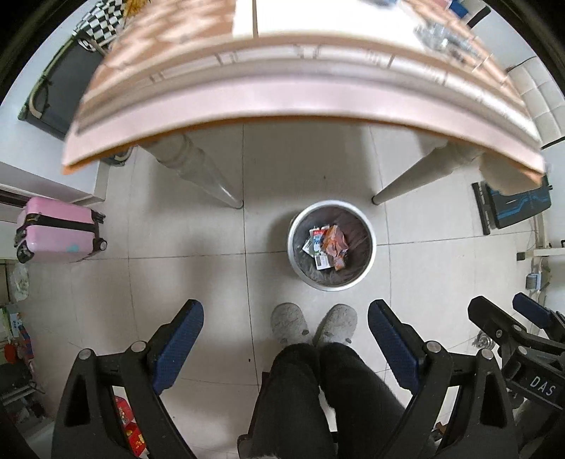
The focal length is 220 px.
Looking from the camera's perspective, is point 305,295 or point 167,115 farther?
point 305,295

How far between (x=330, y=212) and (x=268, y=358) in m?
0.580

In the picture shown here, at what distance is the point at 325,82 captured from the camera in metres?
0.142

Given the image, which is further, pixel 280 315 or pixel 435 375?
pixel 280 315

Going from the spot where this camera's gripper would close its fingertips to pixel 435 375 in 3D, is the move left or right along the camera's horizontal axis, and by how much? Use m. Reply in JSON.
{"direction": "right", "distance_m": 0.053}

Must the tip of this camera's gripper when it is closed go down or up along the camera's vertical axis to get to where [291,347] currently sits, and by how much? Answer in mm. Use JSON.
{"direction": "down", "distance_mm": 316}

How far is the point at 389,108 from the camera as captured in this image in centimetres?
14.8

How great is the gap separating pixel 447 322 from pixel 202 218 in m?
1.154

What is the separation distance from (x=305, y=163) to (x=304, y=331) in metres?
0.614

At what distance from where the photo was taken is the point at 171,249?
2.516 ft

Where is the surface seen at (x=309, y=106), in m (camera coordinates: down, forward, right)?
(-0.108, 0.149, 0.022)

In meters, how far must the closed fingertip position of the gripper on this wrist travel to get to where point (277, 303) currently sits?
0.647

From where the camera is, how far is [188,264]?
76.3cm

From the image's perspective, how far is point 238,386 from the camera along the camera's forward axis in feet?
2.404

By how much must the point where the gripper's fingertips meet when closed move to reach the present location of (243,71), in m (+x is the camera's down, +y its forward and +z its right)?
(-0.175, 0.007, -0.033)

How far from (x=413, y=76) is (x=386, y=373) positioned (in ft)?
3.259

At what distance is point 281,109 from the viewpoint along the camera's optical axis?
0.489 feet

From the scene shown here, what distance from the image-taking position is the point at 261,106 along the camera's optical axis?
148 mm

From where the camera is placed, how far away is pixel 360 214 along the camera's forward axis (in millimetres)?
523

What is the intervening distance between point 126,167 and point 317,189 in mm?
897

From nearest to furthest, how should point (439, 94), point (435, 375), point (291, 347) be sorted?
point (435, 375) → point (439, 94) → point (291, 347)

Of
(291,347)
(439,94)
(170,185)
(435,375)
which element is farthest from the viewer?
(170,185)

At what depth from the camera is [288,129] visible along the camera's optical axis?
783 mm

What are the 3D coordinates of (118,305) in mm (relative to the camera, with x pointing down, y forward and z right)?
(306, 761, -774)

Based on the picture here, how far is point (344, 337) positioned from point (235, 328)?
0.399 meters

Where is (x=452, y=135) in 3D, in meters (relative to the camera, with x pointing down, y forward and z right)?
(-0.111, 0.156, 0.180)

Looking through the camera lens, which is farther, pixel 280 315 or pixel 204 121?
pixel 280 315
